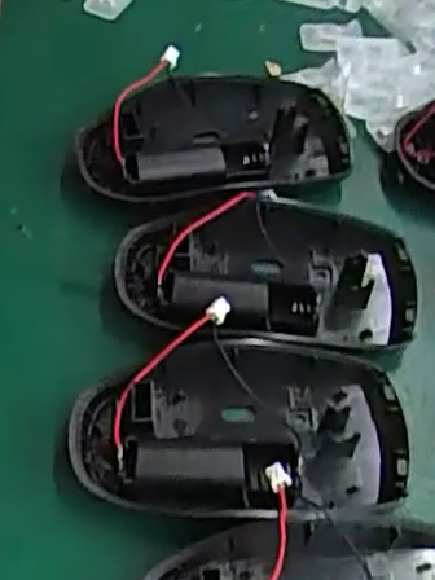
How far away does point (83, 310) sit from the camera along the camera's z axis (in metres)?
0.304

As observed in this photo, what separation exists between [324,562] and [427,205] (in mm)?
151

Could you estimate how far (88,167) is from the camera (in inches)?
12.94

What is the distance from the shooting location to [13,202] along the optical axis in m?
0.331

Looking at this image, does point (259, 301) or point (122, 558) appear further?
point (259, 301)

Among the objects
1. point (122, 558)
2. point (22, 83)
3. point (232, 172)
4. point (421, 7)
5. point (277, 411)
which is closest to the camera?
point (122, 558)

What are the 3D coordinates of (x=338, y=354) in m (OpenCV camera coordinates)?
(0.041, 0.022, 0.288)

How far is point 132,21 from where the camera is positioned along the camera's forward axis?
0.399 meters

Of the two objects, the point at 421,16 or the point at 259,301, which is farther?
the point at 421,16

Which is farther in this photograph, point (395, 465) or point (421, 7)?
point (421, 7)

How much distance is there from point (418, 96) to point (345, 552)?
0.666 feet

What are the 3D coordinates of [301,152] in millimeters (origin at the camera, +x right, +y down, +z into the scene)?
(34, -55, 352)

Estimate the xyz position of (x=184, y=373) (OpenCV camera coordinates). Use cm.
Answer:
(-1.1, 2.7, 27.9)

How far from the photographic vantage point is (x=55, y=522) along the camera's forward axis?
0.264 metres

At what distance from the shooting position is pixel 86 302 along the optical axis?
30.6cm

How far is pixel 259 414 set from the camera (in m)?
0.284

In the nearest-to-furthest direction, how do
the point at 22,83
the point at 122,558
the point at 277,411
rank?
the point at 122,558 → the point at 277,411 → the point at 22,83

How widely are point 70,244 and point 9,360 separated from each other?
0.172 ft

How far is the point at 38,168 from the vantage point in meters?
0.338

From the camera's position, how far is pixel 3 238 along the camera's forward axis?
325mm

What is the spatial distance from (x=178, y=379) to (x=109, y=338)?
32mm

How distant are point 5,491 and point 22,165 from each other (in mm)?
131

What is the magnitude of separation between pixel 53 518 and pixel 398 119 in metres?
0.214
